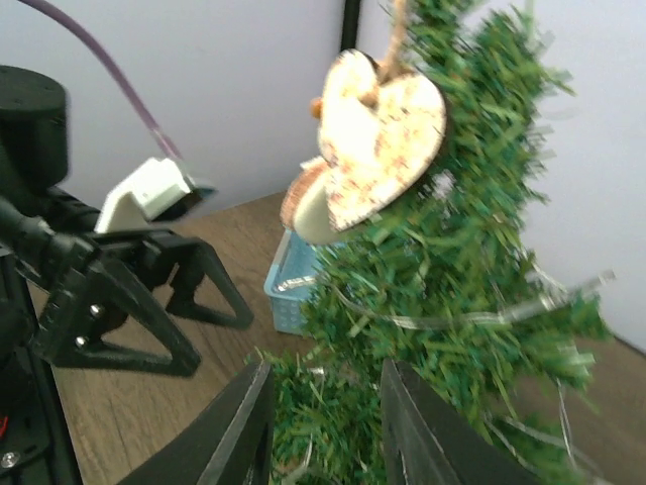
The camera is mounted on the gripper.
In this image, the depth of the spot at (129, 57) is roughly 634 millimeters.
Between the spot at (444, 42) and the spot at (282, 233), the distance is 643 millimeters.
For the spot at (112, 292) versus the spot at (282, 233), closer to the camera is the spot at (112, 292).
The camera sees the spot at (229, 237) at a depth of 756 millimeters.
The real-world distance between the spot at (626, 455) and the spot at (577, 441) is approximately 53 millimeters.
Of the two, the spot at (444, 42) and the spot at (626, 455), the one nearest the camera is the spot at (444, 42).
